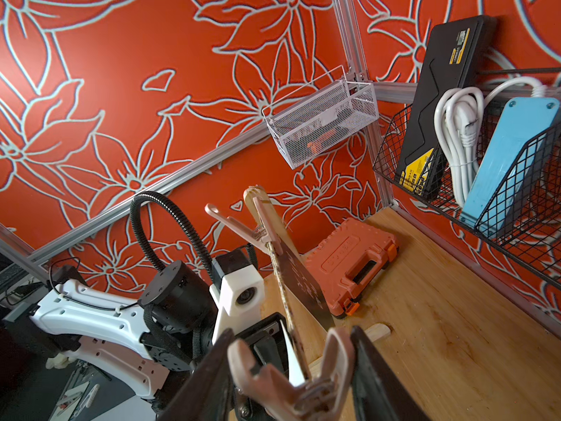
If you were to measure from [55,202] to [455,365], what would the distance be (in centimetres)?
99.3

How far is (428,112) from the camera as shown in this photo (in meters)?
0.369

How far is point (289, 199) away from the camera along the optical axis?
797 millimetres

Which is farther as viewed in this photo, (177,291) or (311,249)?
(311,249)

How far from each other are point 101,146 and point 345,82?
0.658m

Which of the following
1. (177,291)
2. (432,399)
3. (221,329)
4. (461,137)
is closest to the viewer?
(221,329)

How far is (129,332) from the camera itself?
1.175ft

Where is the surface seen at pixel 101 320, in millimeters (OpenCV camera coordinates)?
(-264, 152, 368)

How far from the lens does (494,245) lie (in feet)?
0.919

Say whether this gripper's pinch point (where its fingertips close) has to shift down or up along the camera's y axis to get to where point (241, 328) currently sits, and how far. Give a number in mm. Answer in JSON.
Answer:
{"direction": "down", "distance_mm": 60}

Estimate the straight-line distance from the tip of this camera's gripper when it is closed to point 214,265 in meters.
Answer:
0.143

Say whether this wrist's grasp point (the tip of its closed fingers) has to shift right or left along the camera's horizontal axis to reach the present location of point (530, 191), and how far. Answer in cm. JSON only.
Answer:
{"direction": "right", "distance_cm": 30.0}

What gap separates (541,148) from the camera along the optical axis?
0.801 feet

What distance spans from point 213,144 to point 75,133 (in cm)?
31.4

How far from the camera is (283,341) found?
0.238 meters

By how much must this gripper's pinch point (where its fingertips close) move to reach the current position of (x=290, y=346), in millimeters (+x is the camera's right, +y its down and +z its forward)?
(3, 66, 118)

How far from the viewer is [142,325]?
1.164 feet

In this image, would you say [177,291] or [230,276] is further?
[177,291]

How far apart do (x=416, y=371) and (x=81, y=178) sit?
887 mm

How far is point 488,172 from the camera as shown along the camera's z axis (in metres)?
0.288

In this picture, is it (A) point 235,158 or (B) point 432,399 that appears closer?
(B) point 432,399

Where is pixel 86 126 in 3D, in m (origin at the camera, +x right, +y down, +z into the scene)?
(-0.465, -0.190, 0.589)

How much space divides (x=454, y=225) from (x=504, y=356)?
0.279 m

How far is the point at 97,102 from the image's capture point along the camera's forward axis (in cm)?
57.3

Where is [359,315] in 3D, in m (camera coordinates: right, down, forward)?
(0.201, 0.246, 0.591)

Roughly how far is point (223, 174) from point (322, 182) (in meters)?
0.324

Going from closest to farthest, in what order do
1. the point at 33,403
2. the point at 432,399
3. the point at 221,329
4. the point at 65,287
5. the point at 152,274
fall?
the point at 221,329 → the point at 65,287 → the point at 432,399 → the point at 152,274 → the point at 33,403
